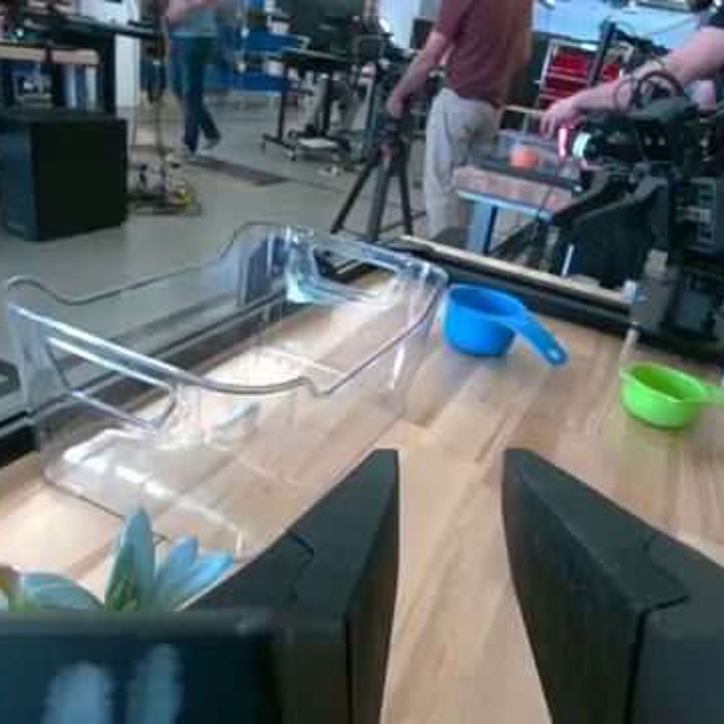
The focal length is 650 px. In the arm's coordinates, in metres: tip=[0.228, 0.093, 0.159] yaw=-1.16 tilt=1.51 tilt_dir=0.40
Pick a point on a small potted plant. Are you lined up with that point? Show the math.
Small potted plant: at (53, 592)
Where the gripper would land if lowered straight down: below the image
Error right in the image ≈ -0.092 m
Error up in the image ≈ 0.043 m
Image right, in the arm's axes = (cos(yaw), sin(yaw)) = (cos(-1.16), sin(-1.16)) = (0.399, -0.917)
Image up, in the arm's axes = (-sin(yaw), cos(yaw)) = (0.917, 0.399)
Move = error right × image right + error up × image up = -0.092 × (0.399, -0.917) + 0.043 × (0.917, 0.399) = (0.003, 0.102) m
Goal = tip + move = (0.228, 0.093) + (0.003, 0.102) = (0.231, 0.195) m
Length of the move = √(0.003² + 0.102²) = 0.102 m
Lined up (within 0.02 m)? 0.102 ≥ 0.02, so no
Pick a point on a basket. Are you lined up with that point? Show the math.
Basket: at (234, 363)
Where the gripper would land if lowered straight down: below the image
Error right in the image ≈ -0.119 m
Error up in the image ≈ 0.392 m
Image right, in the arm's axes = (cos(yaw), sin(yaw)) = (cos(-1.16), sin(-1.16)) = (0.399, -0.917)
Image up, in the arm's axes = (-sin(yaw), cos(yaw)) = (0.917, 0.399)
Move = error right × image right + error up × image up = -0.119 × (0.399, -0.917) + 0.392 × (0.917, 0.399) = (0.312, 0.266) m
Goal = tip + move = (0.228, 0.093) + (0.312, 0.266) = (0.540, 0.359) m
Length of the move = √(0.312² + 0.266²) = 0.410 m
Lined up (within 0.02 m)? 0.410 ≥ 0.02, so no
